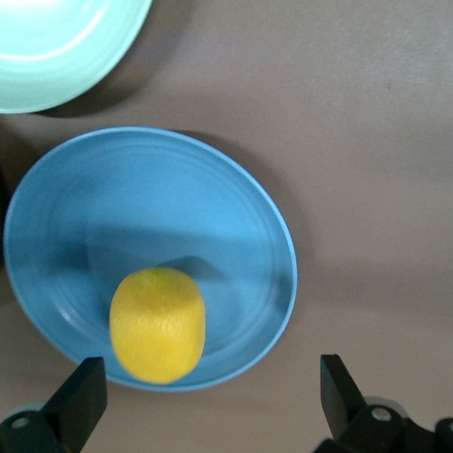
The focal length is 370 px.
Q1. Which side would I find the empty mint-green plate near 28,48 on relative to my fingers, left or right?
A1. left

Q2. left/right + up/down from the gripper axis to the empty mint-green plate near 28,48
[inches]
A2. left 4.2 inches and up 6.1 inches

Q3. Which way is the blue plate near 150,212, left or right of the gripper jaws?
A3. left

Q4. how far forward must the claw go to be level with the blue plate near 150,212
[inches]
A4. about 3.5 inches

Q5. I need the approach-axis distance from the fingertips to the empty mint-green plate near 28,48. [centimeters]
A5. about 5.9 centimeters

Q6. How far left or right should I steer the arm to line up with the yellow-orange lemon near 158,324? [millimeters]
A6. left 36 millimeters

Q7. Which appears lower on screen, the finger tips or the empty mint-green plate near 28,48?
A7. the finger tips

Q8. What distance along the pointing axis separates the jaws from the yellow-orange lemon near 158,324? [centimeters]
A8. about 5.1 centimeters

